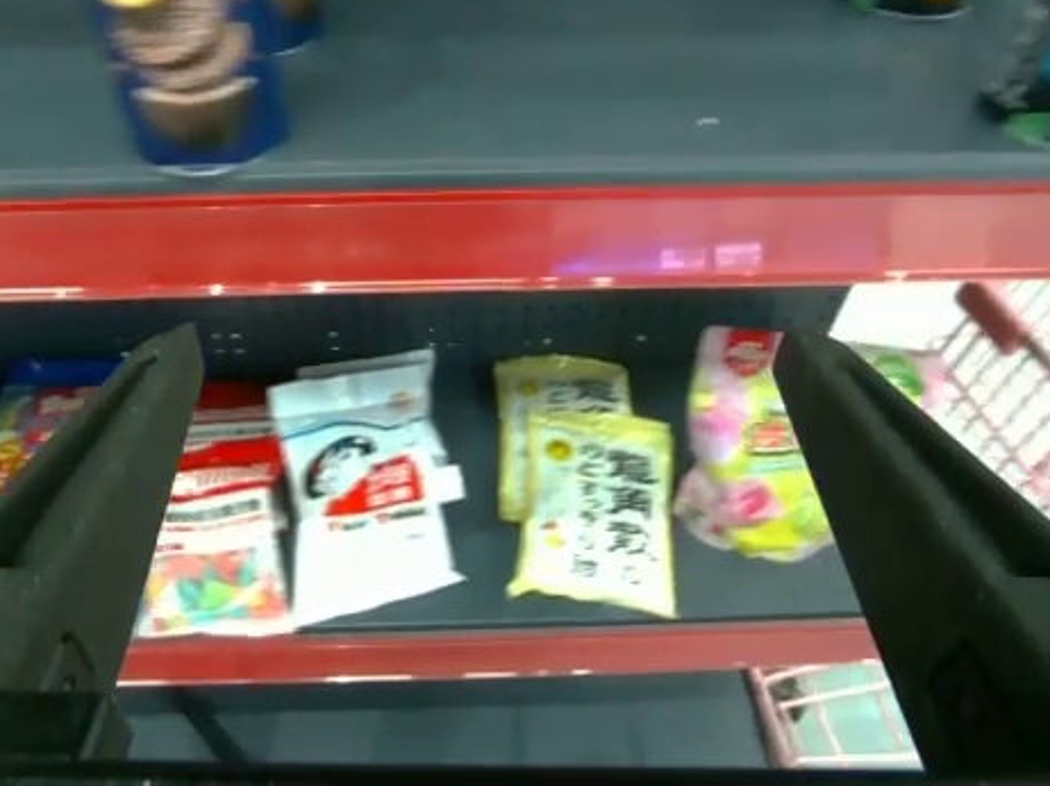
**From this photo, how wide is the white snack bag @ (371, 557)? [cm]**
12.0 centimeters, roughly.

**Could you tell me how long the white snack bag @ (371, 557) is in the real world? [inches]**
Maybe 8.1 inches.

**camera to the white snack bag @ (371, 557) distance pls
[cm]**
Estimated at 61.5 centimeters.

